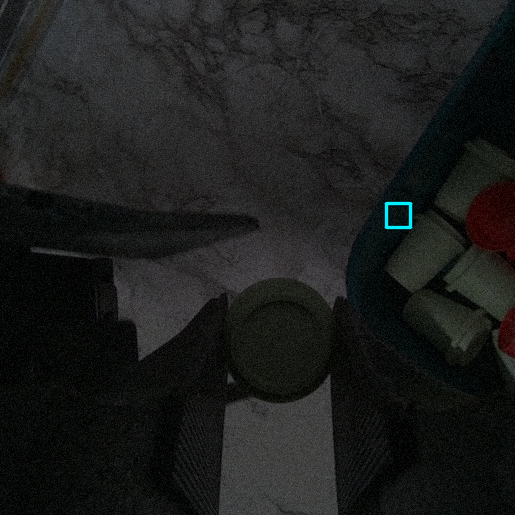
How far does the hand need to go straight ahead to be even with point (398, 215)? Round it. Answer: 0.09 m
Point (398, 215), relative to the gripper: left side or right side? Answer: right
